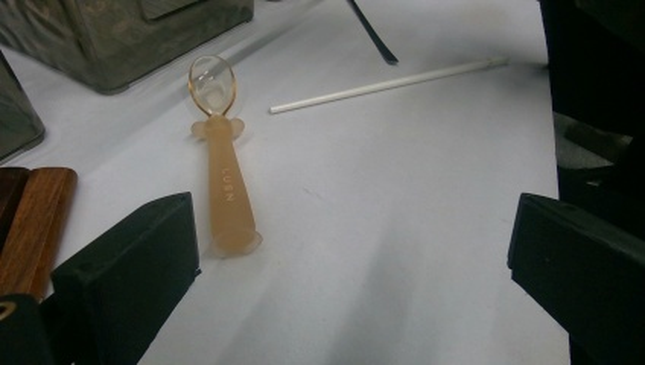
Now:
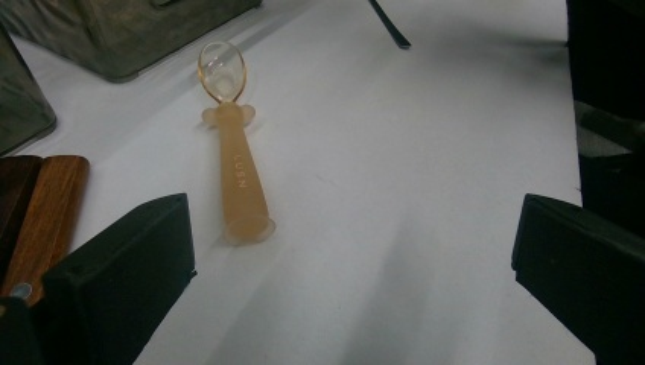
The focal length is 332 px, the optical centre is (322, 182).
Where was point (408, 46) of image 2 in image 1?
[395, 61]
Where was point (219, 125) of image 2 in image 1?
[208, 138]
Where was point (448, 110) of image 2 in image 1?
[433, 124]
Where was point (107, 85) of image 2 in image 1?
[96, 97]
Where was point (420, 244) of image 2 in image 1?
[404, 256]
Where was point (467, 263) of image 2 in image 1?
[450, 275]
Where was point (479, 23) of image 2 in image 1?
[464, 40]
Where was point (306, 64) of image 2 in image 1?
[295, 78]
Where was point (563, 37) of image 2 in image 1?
[544, 55]
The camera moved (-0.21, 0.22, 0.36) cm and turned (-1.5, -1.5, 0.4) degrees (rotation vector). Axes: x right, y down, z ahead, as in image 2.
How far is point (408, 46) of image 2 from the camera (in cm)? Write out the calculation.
In image 1: (395, 61)
Lens distortion: small
Without the rotation = (395, 61) rotated by (1.5, 1.5, -0.4) degrees = (404, 50)
Parallax in x = 404 - 408 = -4 px, too small to triangulate
Depth by eye ≈ 26.8 cm
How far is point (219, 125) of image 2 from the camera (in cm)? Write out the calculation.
In image 1: (208, 138)
Lens distortion: small
Without the rotation = (208, 138) rotated by (1.5, 1.5, -0.4) degrees = (217, 130)
Parallax in y = 130 - 125 = 5 px, too small to triangulate
Depth by eye ≈ 16.9 cm
